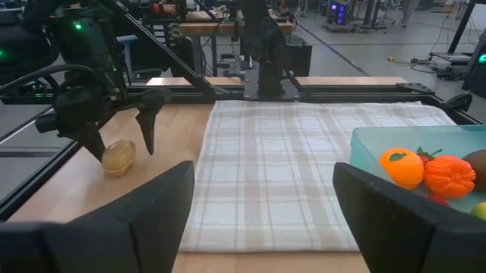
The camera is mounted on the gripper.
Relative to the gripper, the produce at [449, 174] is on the right.
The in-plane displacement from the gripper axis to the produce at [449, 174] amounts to 24.3 centimeters right and 9.4 centimeters down.
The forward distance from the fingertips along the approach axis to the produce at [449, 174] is 16.5 centimeters.
